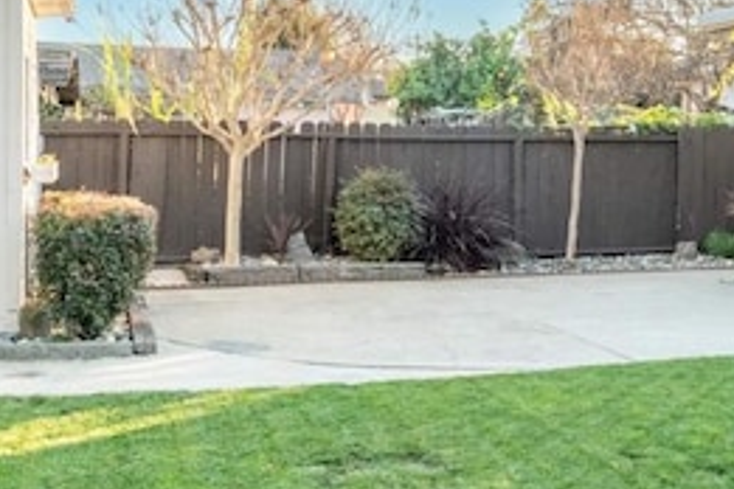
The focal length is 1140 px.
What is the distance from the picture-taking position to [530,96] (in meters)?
27.3

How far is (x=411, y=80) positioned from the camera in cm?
3196

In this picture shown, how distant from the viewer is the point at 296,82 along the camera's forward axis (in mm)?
13769

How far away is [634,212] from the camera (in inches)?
630

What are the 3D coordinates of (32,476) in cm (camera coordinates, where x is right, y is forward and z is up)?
(-146, 539, -102)

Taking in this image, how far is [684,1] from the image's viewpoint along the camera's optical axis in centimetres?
2494

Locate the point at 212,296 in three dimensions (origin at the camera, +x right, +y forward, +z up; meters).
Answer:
(-1.63, 12.66, -0.54)

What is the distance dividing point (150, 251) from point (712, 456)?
5355 millimetres

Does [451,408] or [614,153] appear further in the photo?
[614,153]

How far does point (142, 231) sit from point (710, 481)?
18.0 feet

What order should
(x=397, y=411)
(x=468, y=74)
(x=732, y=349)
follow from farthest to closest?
1. (x=468, y=74)
2. (x=732, y=349)
3. (x=397, y=411)

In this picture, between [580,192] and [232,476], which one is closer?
[232,476]

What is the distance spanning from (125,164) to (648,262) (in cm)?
696

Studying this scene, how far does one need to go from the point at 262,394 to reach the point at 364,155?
839 cm

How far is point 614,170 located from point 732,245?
6.43 feet

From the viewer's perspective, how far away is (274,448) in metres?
5.75

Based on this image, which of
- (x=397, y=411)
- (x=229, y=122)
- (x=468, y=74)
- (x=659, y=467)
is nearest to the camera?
(x=659, y=467)

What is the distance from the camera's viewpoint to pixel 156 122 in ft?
48.9

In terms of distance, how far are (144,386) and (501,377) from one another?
2.29 meters

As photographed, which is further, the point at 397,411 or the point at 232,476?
the point at 397,411

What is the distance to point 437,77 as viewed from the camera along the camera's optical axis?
3271cm

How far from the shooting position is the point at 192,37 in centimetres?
1403

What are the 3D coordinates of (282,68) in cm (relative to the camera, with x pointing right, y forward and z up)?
(-101, 1407, 215)
